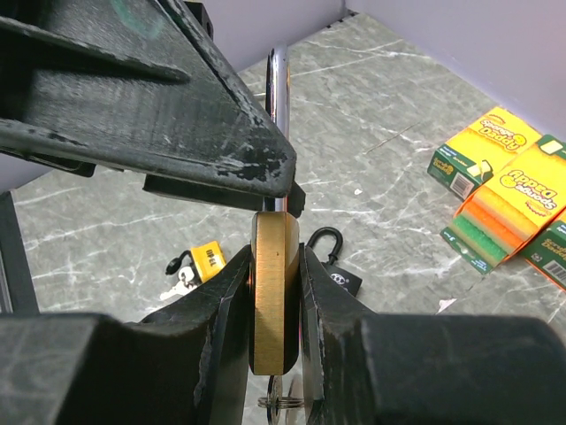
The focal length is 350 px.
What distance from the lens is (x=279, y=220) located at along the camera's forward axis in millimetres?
102

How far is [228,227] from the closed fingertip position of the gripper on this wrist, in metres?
0.33

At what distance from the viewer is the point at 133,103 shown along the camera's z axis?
0.08 meters

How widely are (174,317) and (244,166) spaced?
0.04 metres

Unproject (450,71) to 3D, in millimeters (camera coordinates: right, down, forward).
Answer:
(267, -231, 572)

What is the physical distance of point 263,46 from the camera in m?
0.66

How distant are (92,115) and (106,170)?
52.3 cm

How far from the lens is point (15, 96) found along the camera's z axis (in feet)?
0.27

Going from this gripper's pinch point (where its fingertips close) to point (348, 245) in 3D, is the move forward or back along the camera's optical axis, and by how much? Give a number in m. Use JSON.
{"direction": "forward", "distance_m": 0.289}

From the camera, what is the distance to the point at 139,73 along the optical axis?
84 mm

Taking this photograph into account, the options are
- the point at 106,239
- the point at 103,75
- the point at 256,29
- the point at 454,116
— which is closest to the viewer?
the point at 103,75

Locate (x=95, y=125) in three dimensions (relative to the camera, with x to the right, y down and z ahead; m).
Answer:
(-0.047, -0.020, 0.083)

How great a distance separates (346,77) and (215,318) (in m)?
0.58

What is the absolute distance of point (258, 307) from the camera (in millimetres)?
98

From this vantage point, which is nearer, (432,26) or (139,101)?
(139,101)

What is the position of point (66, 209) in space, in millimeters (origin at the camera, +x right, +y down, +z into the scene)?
(-334, -2, 517)

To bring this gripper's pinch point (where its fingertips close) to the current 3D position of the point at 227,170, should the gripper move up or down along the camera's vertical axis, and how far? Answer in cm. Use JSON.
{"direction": "up", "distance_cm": 2.8}

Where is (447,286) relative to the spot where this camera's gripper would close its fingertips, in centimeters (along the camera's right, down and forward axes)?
(18.9, 6.9, 25.1)

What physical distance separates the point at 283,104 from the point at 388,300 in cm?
33.9

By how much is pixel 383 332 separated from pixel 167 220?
1.599ft

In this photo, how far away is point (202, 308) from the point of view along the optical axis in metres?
0.08

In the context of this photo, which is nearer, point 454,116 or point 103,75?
point 103,75

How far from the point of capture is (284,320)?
0.320 feet

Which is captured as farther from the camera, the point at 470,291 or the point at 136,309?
the point at 136,309

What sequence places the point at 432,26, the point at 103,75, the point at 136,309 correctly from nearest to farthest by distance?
the point at 103,75, the point at 136,309, the point at 432,26

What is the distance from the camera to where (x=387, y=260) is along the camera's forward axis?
1.391 ft

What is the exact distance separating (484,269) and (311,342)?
40.0 centimetres
